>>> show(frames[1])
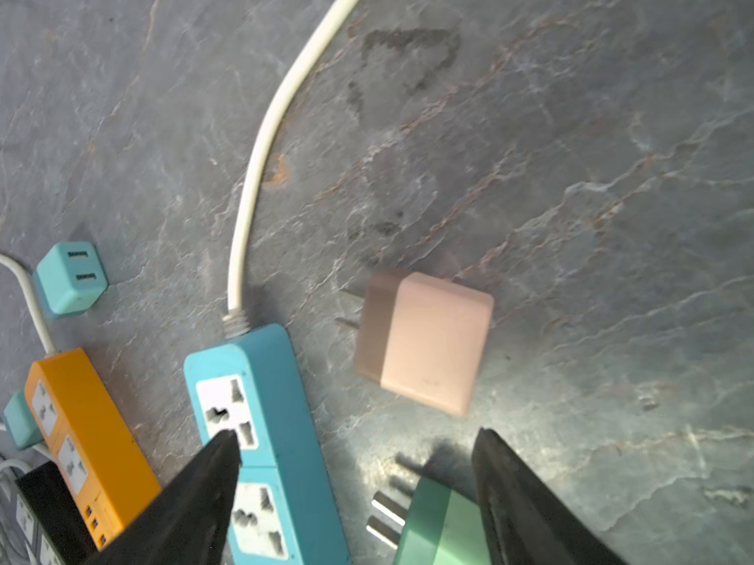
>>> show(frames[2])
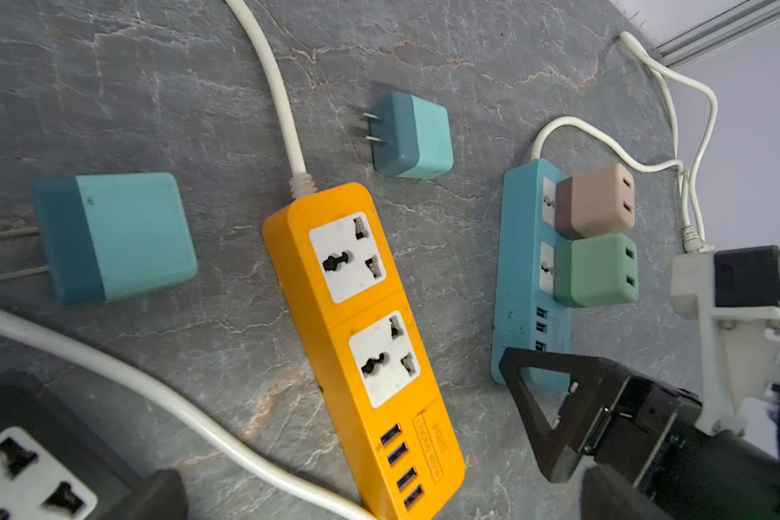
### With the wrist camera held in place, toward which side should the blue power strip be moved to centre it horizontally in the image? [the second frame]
left

